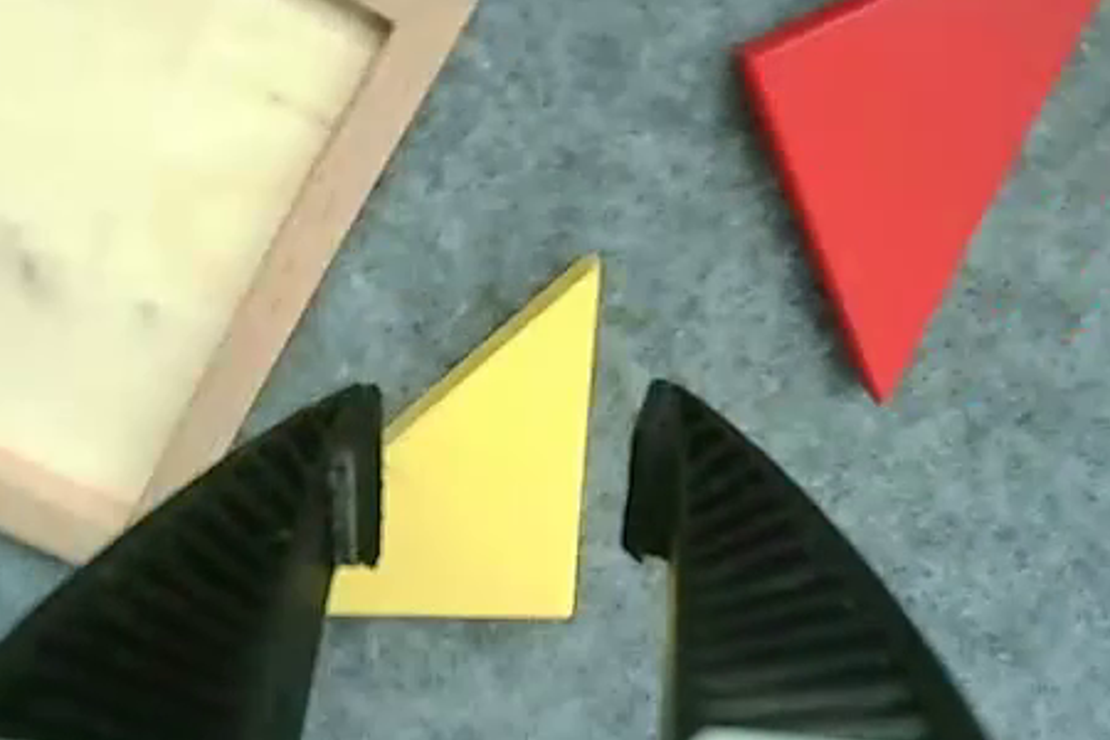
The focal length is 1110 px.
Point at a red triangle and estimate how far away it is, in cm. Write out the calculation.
Position in the image: (899, 97)
Endpoints: (803, 17), (1025, 134)
Size in the image = √((1025 − 803)² + (134 − 17)²) = 251 px
True size ≈ 4.2 cm
Distance from the camera = focal length × true size / size in the image = 1110 × 4.2 / 251 = 18.6 cm
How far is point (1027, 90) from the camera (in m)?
0.179
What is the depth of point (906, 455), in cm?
20.8
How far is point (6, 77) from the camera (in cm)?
18.3
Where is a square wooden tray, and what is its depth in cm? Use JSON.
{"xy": [30, 99], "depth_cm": 18.4}
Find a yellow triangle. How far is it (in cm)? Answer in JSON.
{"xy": [482, 511], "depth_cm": 20.0}
